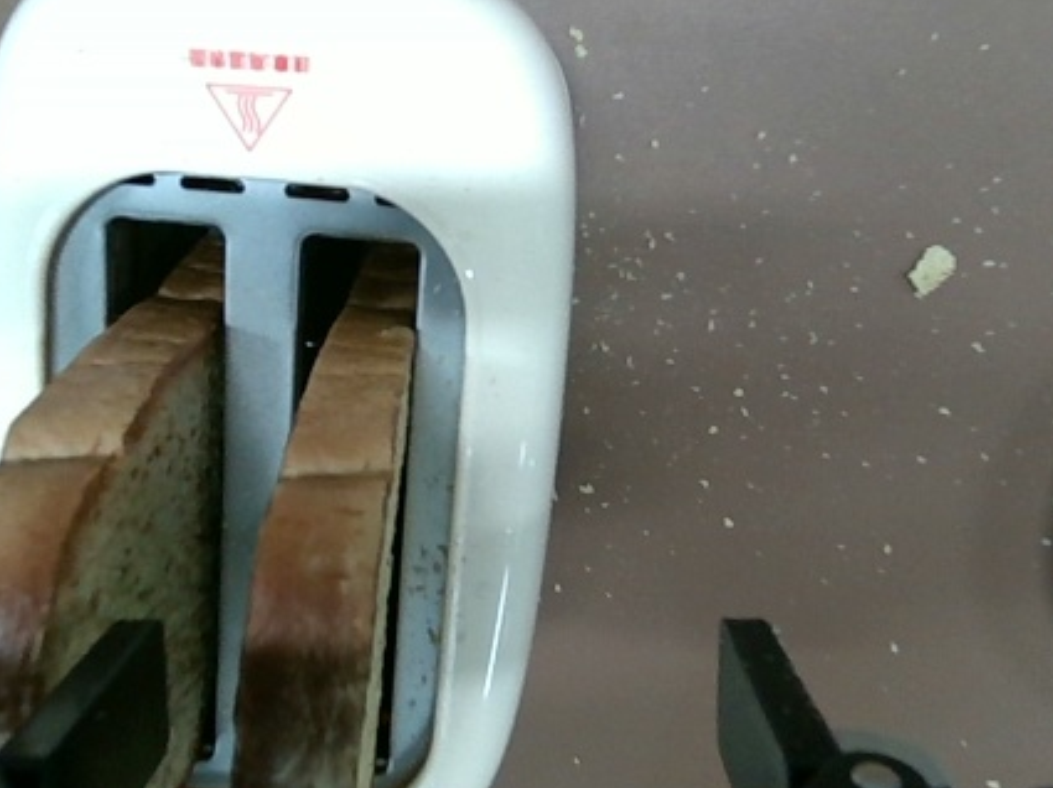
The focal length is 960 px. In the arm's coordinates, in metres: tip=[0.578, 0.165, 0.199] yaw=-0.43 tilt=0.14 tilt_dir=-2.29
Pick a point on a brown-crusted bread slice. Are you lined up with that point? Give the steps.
Brown-crusted bread slice: pixel (323, 566)
Going straight down, the gripper lands at: (464, 519)
Gap right in the image: about -0.015 m
Gap up in the image: about 0.025 m, ignoring height (the point only appears below the landing spot because of the viewpoint)
Image right, in the arm's axes = (cos(yaw), sin(yaw)) = (cos(-0.43), sin(-0.43)) = (0.909, -0.417)
Image up, in the arm's axes = (-sin(yaw), cos(yaw)) = (0.417, 0.909)
Move = gap right * image right + gap up * image up = -0.015 * (0.909, -0.417) + 0.025 * (0.417, 0.909) = (-0.003, 0.029) m
Target = tip + move = (0.578, 0.165) + (-0.003, 0.029) = (0.575, 0.194) m
Distance to move = sqrt((-0.003)^2 + 0.029^2) = 0.029 m
Lined up (within 0.02 m)? 0.029 >= 0.02, so no
